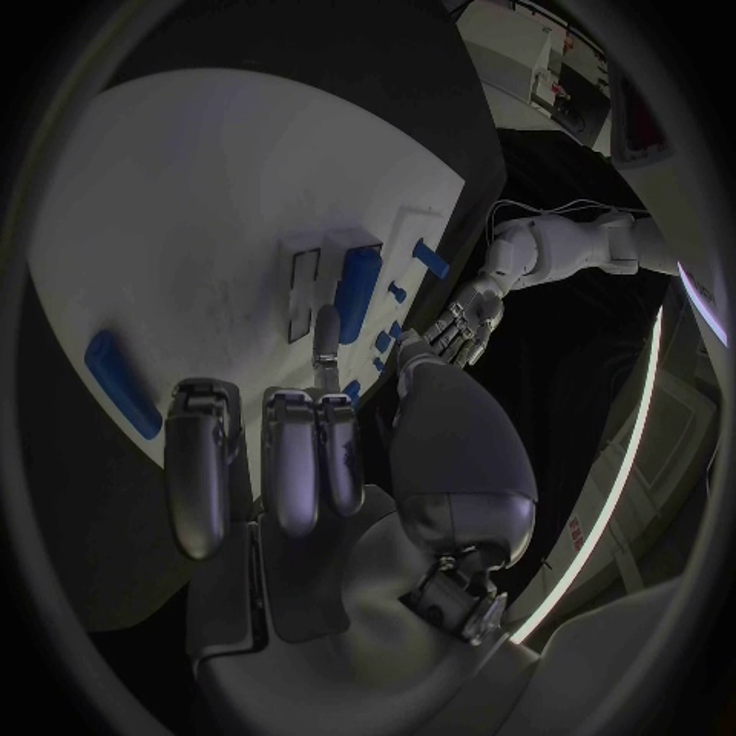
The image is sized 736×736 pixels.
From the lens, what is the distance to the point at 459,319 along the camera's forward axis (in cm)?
36.9

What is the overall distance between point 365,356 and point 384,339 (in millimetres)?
43

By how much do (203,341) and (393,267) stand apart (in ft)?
0.616

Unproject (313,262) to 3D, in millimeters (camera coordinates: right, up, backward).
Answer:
(-28, 48, -110)

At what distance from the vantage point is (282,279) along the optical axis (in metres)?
0.109

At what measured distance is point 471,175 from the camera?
23.7 centimetres

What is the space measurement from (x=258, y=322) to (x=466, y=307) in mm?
369

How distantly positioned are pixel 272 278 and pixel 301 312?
0.027m

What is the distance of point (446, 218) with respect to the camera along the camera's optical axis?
0.832ft

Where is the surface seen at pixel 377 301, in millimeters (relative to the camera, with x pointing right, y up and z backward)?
(17, 63, -237)

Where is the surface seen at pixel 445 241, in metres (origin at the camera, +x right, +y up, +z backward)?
(0.143, 0.176, -0.318)

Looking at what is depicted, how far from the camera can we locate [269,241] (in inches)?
3.60

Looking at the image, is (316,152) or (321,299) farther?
(321,299)

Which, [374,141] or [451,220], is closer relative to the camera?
[374,141]

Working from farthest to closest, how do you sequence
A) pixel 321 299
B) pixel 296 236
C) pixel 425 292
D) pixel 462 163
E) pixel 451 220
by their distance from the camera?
pixel 425 292, pixel 451 220, pixel 462 163, pixel 321 299, pixel 296 236

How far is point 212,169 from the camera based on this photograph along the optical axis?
0.167 feet

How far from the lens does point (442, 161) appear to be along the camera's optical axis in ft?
0.533

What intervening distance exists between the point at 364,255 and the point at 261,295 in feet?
0.214

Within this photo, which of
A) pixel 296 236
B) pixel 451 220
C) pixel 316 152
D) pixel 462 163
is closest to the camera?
pixel 316 152

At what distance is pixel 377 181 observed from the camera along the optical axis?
0.121 metres

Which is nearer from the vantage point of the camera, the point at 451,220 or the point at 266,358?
the point at 266,358

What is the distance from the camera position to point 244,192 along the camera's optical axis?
6.7cm

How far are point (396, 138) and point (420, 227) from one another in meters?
0.109
